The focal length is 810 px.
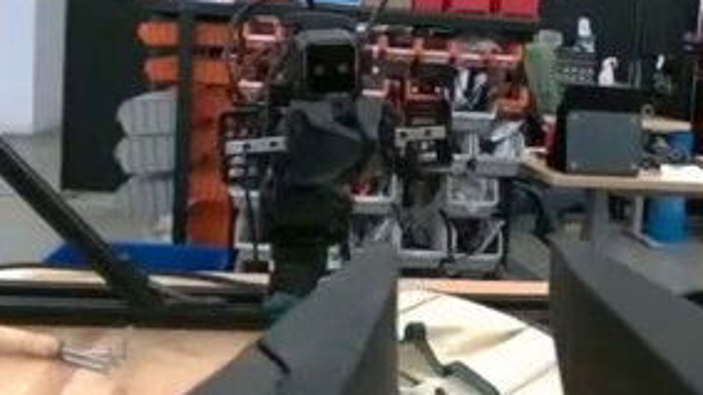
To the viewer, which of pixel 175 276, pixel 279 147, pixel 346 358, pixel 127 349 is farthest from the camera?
pixel 175 276

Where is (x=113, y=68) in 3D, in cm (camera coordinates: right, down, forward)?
(-136.1, -74.8, 463.0)

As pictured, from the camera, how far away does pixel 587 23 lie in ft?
15.731

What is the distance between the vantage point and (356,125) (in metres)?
0.600

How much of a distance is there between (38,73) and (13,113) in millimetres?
302

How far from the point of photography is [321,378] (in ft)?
0.224

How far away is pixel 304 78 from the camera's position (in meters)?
0.643

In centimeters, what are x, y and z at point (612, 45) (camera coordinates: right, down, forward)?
(164.8, -95.8, 492.5)

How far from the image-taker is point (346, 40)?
2.073 feet

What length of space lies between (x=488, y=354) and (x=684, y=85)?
462.3cm

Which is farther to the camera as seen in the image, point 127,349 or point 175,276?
point 175,276

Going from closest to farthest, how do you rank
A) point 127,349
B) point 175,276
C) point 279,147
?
point 279,147 < point 127,349 < point 175,276

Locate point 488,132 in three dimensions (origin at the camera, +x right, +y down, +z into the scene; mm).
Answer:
(406, -194, 2352)

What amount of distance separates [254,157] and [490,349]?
22.3 centimetres

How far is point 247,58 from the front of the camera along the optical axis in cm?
258.7

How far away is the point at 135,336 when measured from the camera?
74.6 cm

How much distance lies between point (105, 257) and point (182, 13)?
2148 millimetres

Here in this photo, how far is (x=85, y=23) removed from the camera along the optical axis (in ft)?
15.108

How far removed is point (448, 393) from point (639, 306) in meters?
0.423

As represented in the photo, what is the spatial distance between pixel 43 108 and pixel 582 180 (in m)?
4.095

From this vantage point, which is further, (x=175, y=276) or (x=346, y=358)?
(x=175, y=276)

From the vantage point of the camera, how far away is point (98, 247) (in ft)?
2.465
